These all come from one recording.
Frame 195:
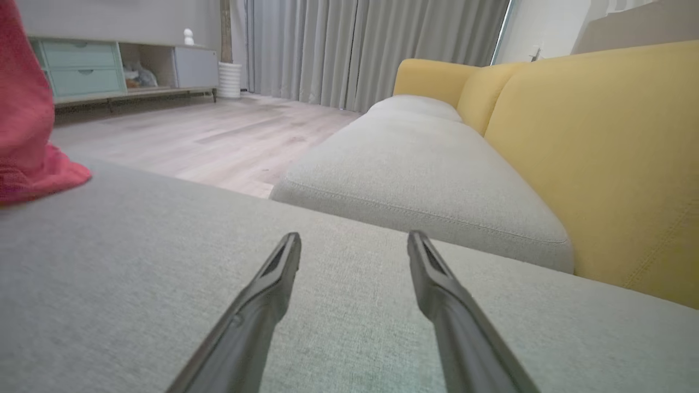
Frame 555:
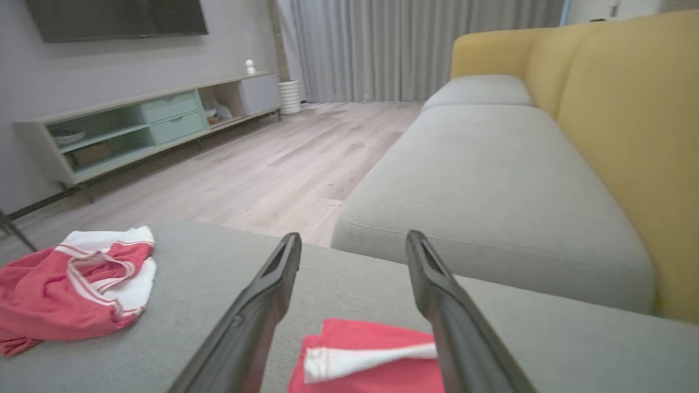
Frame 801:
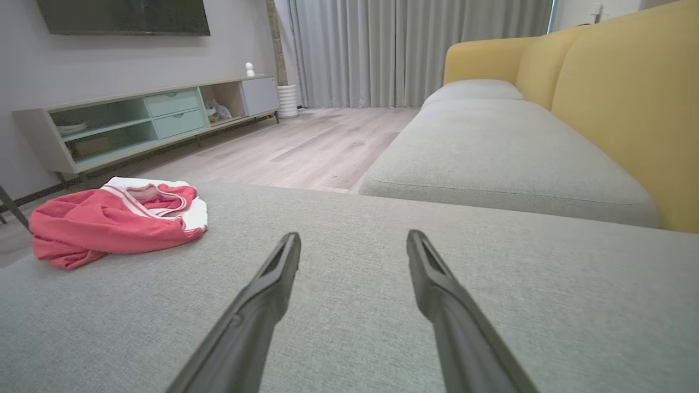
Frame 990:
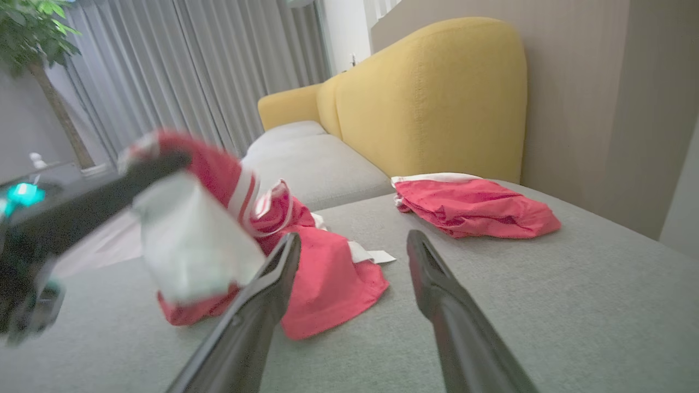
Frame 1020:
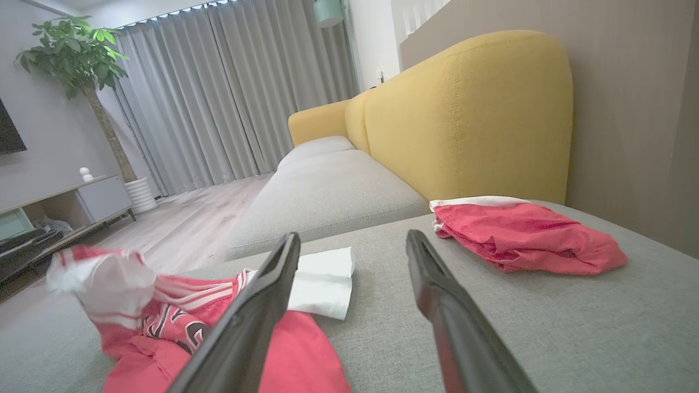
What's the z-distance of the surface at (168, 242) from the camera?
1.84 meters.

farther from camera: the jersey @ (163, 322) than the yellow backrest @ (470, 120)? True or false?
False.

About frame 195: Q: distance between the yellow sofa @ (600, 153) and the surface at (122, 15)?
3.01 meters.

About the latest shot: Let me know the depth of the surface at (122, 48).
3.04 meters.

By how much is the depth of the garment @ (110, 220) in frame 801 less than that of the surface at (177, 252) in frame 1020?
1.31 meters.

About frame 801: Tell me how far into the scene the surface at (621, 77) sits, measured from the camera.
0.67 meters.

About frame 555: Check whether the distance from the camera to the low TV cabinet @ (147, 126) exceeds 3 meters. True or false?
False.

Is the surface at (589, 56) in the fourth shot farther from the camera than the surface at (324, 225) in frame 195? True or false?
True.

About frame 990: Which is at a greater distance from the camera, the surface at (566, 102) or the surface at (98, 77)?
The surface at (98, 77).

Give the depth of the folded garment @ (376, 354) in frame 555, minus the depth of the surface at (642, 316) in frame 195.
-0.04 meters.

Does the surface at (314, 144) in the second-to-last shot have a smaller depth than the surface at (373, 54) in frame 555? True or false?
True.

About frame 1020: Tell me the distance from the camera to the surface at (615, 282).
0.27 meters.

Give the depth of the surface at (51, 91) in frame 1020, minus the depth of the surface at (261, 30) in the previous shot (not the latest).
-0.73 meters.

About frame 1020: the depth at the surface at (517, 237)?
0.28 meters.

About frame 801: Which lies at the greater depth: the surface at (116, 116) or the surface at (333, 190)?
The surface at (116, 116).

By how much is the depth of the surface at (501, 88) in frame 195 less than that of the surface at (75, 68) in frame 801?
0.35 meters.

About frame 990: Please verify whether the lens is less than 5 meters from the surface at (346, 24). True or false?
True.

